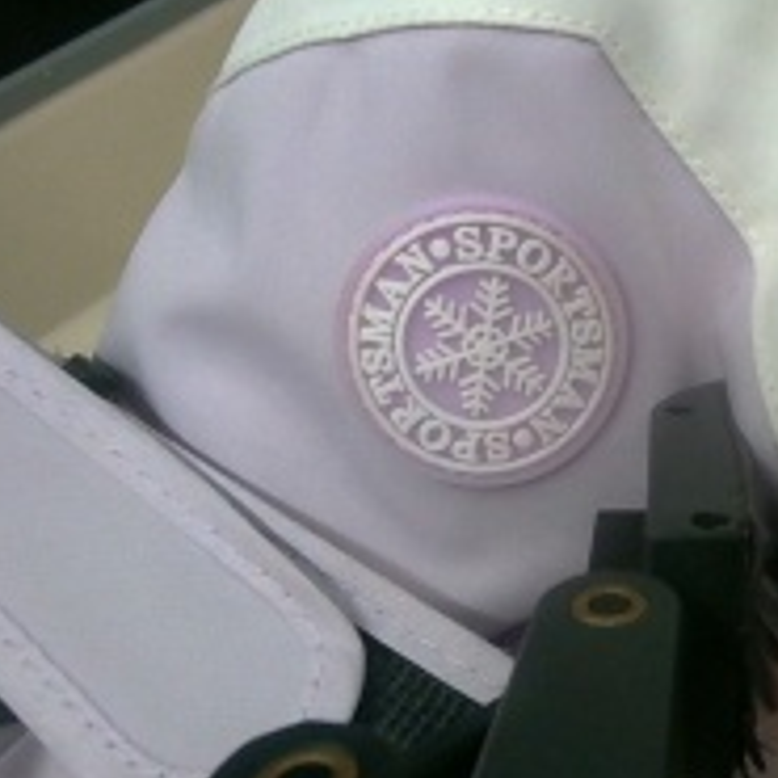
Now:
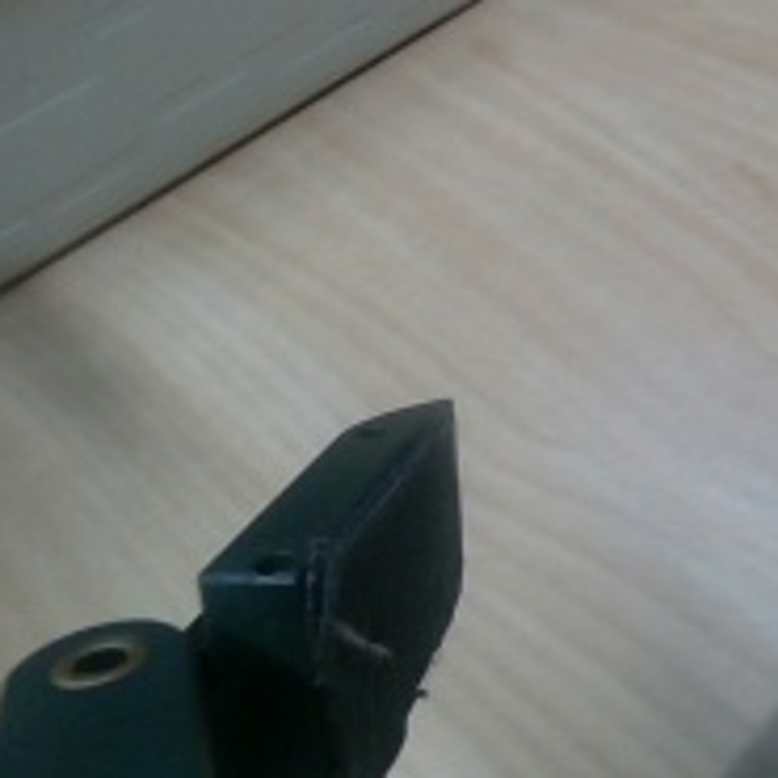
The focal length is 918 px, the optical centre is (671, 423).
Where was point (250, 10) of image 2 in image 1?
hidden
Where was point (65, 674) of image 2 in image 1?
on the gripper
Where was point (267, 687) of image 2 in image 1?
on the gripper
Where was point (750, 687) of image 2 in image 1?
out of view
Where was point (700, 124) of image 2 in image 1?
out of view
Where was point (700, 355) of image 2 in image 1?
out of view
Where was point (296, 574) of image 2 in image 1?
on the gripper
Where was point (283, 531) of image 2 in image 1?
on the gripper
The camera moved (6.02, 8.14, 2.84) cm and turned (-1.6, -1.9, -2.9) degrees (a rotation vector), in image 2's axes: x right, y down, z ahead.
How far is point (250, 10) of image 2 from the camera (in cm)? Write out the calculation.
In image 1: hidden, so can't triangulate
Depth by eye: about 26.3 cm
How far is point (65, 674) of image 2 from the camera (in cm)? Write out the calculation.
In image 1: it moves with the camera, so can't triangulate
Depth by eye: about 6.3 cm
